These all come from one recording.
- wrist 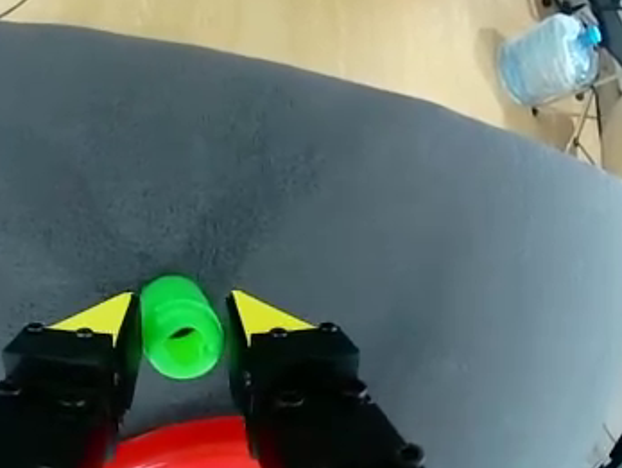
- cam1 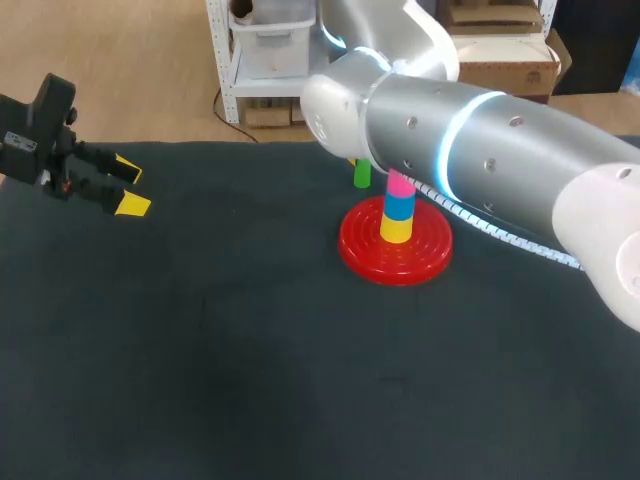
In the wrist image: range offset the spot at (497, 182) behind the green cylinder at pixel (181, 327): 0.130 metres.
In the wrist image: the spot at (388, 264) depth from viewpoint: 0.191 metres.
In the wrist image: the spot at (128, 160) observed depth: 0.143 metres.
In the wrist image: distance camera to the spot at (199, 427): 0.149 metres.
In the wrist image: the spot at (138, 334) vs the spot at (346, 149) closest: The spot at (138, 334).
